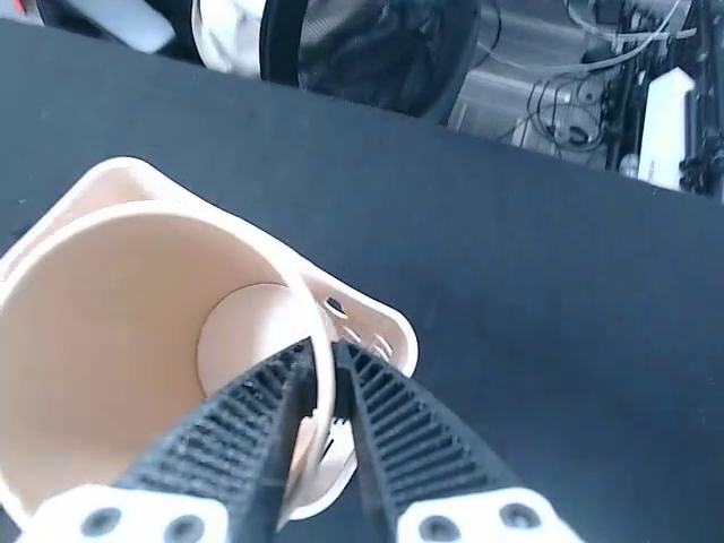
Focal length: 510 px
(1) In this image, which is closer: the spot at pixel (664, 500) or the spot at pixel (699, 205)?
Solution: Measured from the camera, the closer of the spot at pixel (664, 500) and the spot at pixel (699, 205) is the spot at pixel (664, 500).
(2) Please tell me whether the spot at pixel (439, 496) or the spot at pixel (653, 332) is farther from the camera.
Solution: Between the spot at pixel (653, 332) and the spot at pixel (439, 496), the one that lies farther from the camera is the spot at pixel (653, 332).
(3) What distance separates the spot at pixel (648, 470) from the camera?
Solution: The spot at pixel (648, 470) has a depth from the camera of 31.4 centimeters.
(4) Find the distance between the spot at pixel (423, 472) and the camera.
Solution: From the viewpoint of this photo, the spot at pixel (423, 472) is 8.8 centimeters away.
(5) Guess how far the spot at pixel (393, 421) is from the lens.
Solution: The distance from the camera to the spot at pixel (393, 421) is 10.0 centimeters.
